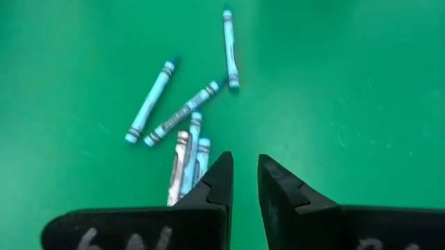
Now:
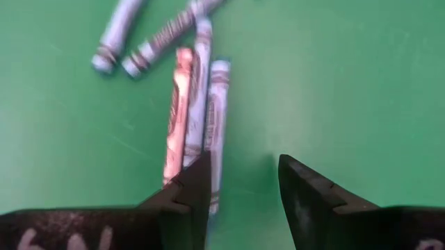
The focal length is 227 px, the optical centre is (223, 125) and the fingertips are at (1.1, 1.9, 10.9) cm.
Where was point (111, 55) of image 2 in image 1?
[138, 134]
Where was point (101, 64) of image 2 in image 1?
[131, 140]
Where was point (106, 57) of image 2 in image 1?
[134, 135]
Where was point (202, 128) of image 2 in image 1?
[191, 182]
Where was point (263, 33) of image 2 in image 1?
[234, 120]
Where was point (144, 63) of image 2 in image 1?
[157, 138]
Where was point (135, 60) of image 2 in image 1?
[152, 137]
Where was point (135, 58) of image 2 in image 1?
[152, 136]
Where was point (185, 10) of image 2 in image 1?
[185, 107]
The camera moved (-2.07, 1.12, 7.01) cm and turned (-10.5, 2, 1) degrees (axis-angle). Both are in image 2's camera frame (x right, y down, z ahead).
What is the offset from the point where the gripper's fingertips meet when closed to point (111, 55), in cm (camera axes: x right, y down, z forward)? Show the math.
Match in image 1: (138, 134)
Lens distortion: small
Without the rotation = (138, 134) rotated by (10.5, -2, -1) degrees = (128, 94)
Disparity in y = 94 − 55 = 39 px
Pixels from centre = 94 − 125 = -31 px
Depth = (focal length × move down − pixels from centre × move ahead) / disparity = (227 × 1.12 − (-31) × 7.01) / 39 = (254.24 − (-217.31)) / 39 = 471.55 / 39 = 12.1 cm
Right of the camera = (x − centre x) × depth / focal length = (111 − 223) × 12.1 / 227 = -6.0 cm
Down from the camera = (y − centre y) × depth / focal length = (55 − 125) × 12.1 / 227 = -3.7 cm
From the fingertips = (right, down, depth) − fingertips = (-6.0, -3.7, 12.1) − (1.1, 1.9, 10.9) = (-7.1, -5.6, 1.2) cm
Between the fingers? no
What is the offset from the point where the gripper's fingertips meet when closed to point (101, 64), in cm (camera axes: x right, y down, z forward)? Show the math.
Match in image 1: (131, 140)
Lens distortion: small
Without the rotation = (131, 140) rotated by (10.5, -2, -1) degrees = (121, 100)
Disparity in y = 100 − 64 = 36 px
Pixels from centre = 100 − 125 = -25 px
Depth = (focal length × move down − pixels from centre × move ahead) / disparity = (227 × 1.12 − (-25) × 7.01) / 36 = (254.24 − (-175.25)) / 36 = 429.49 / 36 = 11.9 cm
Right of the camera = (x − centre x) × depth / focal length = (101 − 223) × 11.9 / 227 = -6.4 cm
Down from the camera = (y − centre y) × depth / focal length = (64 − 125) × 11.9 / 227 = -3.2 cm
From the fingertips = (right, down, depth) − fingertips = (-6.4, -3.2, 11.9) − (1.1, 1.9, 10.9) = (-7.5, -5.1, 1.0) cm
Between the fingers? no
